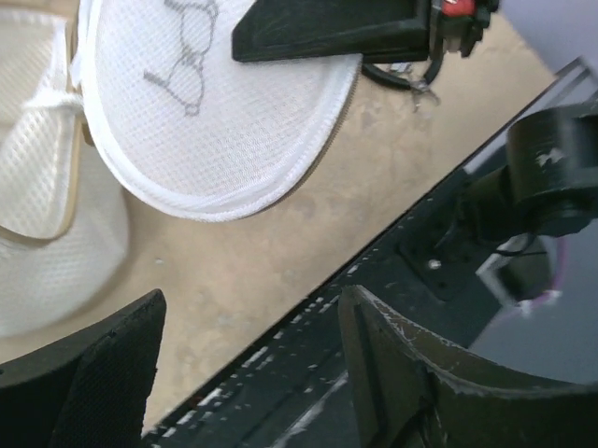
Question: For this image, determine the depth of the point at <413, 219>. Reply in plain English.
Answer: Around 15 inches.

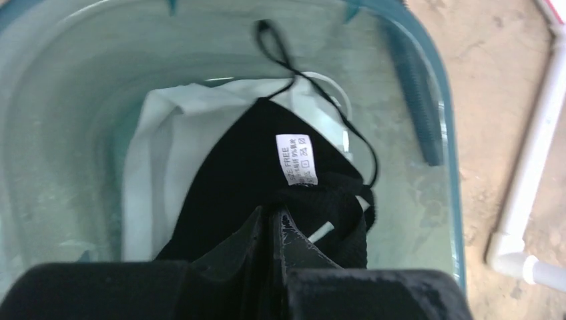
Question: For this image, determine the depth of the point at <206, 113>. Reply in plain English.
Answer: Around 8 inches.

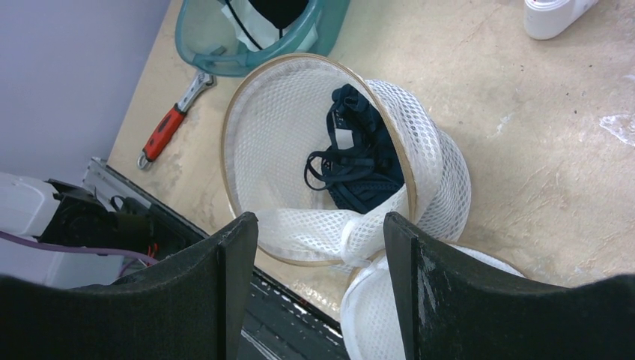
Question: For this image, determine the depth of the point at <268, 276>. Reply in plain English.
Answer: Around 15 inches.

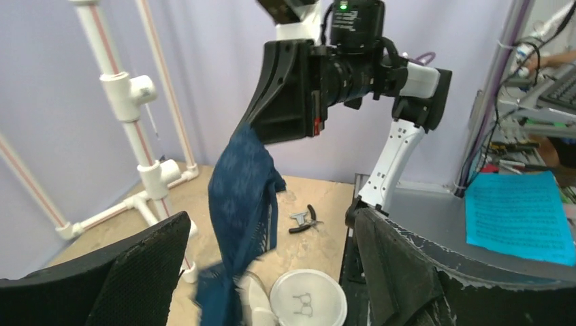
Question: For this image, determine the depth of the point at <253, 202>. Reply in plain English.
Answer: Around 10 inches.

